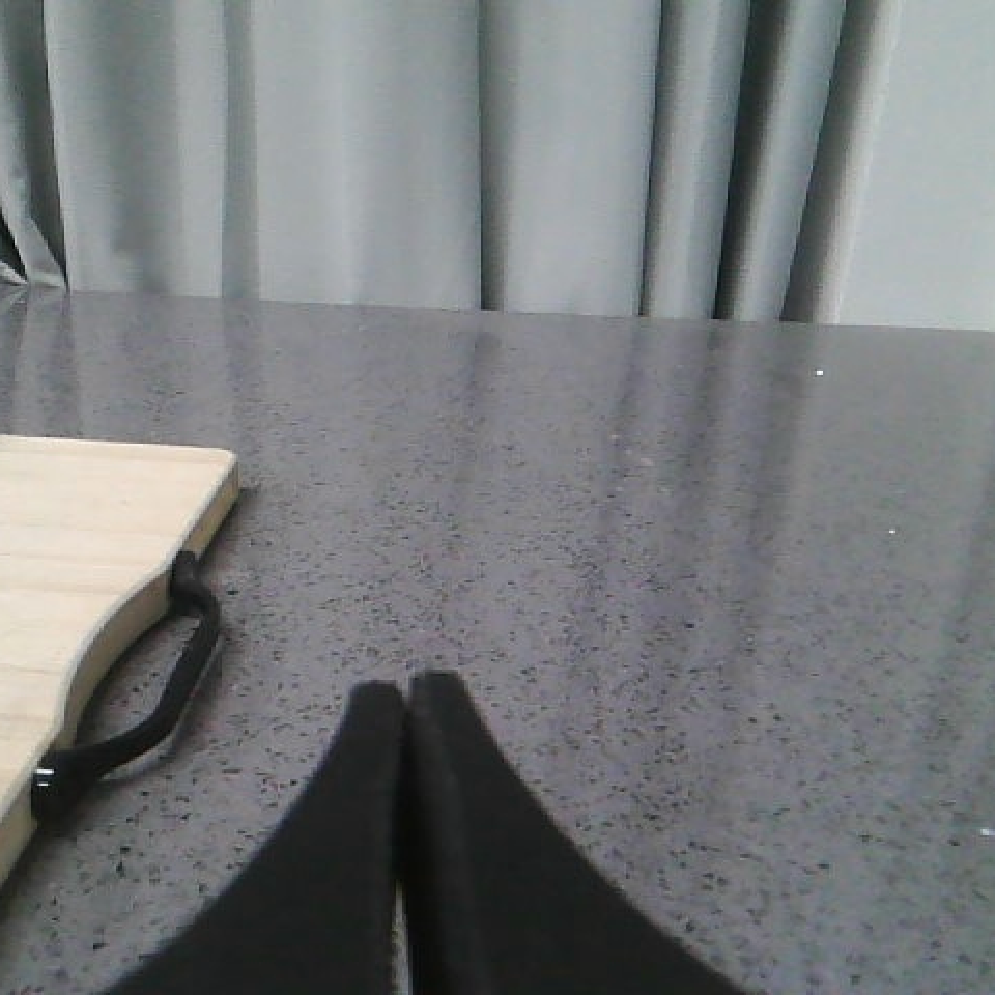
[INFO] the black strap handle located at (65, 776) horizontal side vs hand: left
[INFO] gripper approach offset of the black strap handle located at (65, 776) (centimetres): 9
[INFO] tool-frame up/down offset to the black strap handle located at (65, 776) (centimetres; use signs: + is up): -7
